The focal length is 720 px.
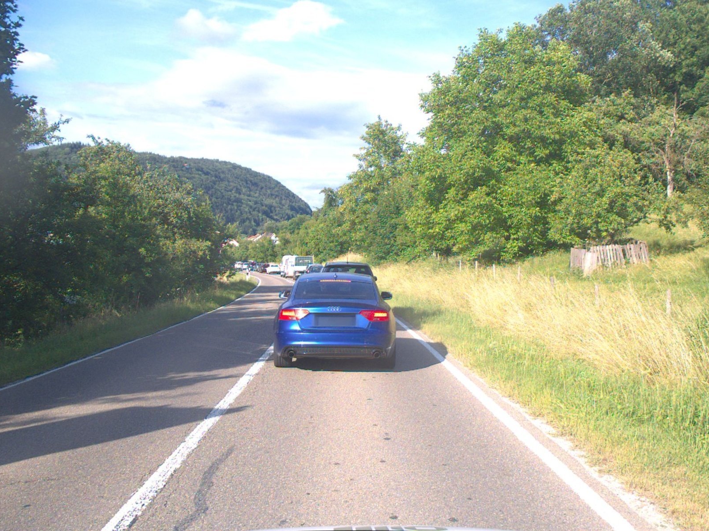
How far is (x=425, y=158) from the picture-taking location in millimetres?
35215

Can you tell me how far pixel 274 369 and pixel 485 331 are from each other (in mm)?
5705

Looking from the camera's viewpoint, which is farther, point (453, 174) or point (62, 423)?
point (453, 174)

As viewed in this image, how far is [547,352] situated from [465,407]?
3.75 m

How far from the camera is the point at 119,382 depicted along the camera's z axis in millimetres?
9092

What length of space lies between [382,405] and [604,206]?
20.0 metres

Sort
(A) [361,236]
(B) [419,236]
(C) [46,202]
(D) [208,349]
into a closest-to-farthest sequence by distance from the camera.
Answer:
(D) [208,349] < (C) [46,202] < (B) [419,236] < (A) [361,236]

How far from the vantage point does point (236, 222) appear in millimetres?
44102

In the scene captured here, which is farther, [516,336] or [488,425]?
[516,336]

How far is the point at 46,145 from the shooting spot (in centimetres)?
1499

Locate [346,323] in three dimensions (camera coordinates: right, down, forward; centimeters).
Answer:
(-10, 76, 993)

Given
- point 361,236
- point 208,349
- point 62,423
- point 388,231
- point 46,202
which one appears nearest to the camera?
point 62,423

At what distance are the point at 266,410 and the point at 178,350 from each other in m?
5.57

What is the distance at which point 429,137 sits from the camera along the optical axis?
38705 mm

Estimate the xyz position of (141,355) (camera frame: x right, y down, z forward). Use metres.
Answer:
(-3.60, 1.45, 12.05)

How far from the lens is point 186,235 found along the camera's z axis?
113ft

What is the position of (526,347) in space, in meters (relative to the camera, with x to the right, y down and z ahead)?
(2.72, 1.24, 11.34)

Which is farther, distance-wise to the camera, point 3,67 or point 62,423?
point 3,67

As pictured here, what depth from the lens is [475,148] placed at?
35726 millimetres

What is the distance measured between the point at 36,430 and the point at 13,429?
0.28 m

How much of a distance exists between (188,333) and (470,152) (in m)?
21.2

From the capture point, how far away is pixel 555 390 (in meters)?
8.04

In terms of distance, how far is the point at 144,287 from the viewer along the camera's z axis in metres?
23.8
